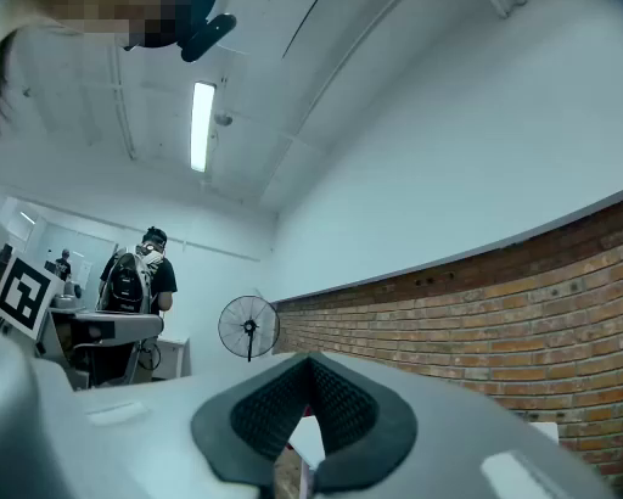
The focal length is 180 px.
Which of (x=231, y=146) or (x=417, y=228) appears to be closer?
(x=417, y=228)

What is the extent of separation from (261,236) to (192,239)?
4.078 ft

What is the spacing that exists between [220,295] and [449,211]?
311.4 centimetres

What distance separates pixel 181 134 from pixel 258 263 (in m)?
2.528

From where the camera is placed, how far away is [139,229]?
2.395 m

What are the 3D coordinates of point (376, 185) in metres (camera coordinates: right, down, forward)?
(0.498, -0.492, 1.341)

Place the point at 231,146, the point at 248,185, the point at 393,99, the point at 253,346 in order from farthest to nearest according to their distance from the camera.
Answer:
the point at 248,185 > the point at 253,346 > the point at 231,146 > the point at 393,99

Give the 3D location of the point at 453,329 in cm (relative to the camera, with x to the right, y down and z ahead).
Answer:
(71.2, 39.0, 74.5)

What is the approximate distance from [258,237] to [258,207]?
666 millimetres

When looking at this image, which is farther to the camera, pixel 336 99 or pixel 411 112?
pixel 336 99

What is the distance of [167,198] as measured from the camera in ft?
9.081

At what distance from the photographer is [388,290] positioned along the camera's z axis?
3.871 feet

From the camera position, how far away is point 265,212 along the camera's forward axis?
3694 mm

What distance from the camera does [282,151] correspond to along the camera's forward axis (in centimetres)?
244.8

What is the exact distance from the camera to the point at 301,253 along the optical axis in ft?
7.396

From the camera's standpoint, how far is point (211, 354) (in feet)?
7.835

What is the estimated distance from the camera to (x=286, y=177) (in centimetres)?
282.4

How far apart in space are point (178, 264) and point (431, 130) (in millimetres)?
3505

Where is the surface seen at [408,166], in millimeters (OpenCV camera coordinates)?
(643, -560, 1102)

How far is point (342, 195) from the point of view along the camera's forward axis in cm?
175.0

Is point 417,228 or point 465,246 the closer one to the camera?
point 465,246

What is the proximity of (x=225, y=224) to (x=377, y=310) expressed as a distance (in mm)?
3001

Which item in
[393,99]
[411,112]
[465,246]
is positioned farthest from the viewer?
[393,99]
